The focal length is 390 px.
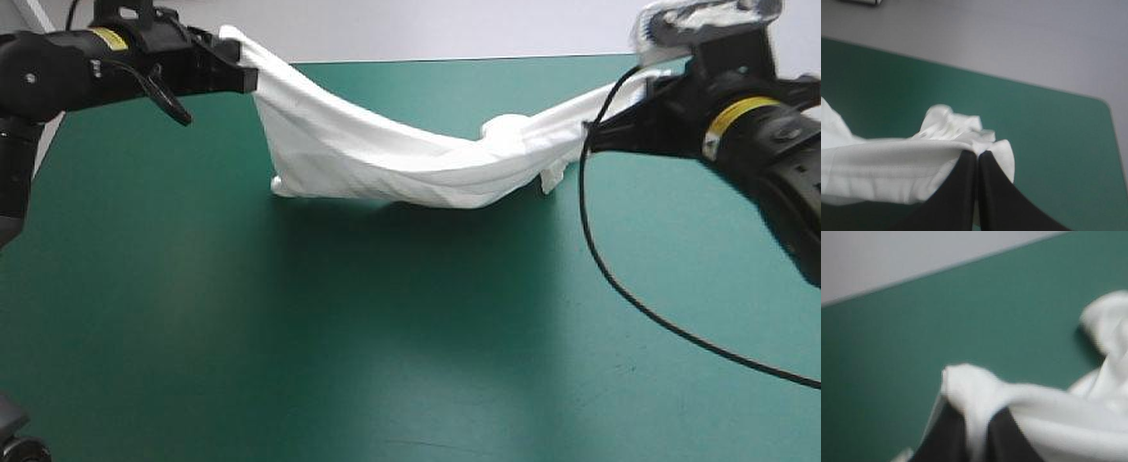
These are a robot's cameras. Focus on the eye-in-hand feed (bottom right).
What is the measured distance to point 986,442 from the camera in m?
0.103

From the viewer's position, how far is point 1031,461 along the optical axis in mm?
84

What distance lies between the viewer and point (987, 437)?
0.330 feet

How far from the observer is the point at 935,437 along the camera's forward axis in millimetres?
93
